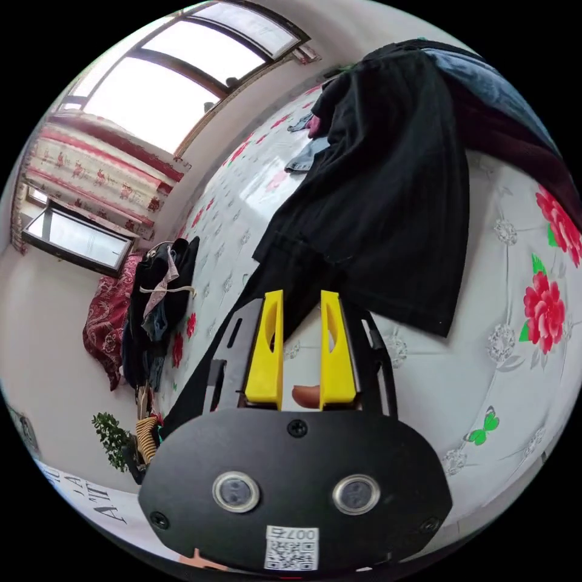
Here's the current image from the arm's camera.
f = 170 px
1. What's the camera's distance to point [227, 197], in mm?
Close to 670 millimeters.
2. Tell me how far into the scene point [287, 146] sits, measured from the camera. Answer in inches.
Around 19.0 inches.
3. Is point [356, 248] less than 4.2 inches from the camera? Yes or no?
no
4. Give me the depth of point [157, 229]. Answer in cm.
I'd estimate 140.0 centimeters.
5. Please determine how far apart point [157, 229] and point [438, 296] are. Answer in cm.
That's roughly 217.4 centimeters.
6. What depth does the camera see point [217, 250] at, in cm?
Estimated at 53.1 centimeters.
